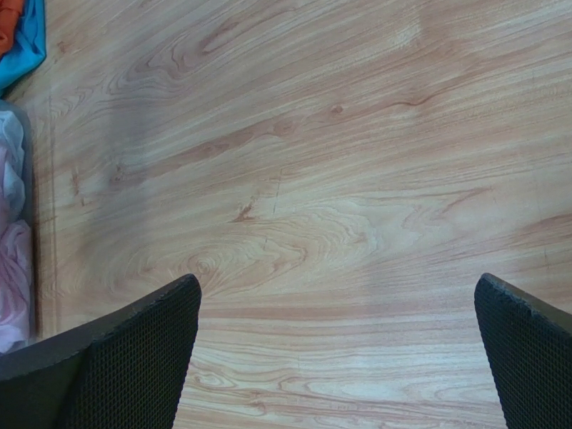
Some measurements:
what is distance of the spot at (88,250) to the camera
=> 0.53 m
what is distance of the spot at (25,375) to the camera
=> 0.07 m
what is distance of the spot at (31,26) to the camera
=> 0.65 m
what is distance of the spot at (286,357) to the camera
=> 0.33 m
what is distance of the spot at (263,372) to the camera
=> 0.34 m
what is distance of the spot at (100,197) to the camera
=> 0.52 m
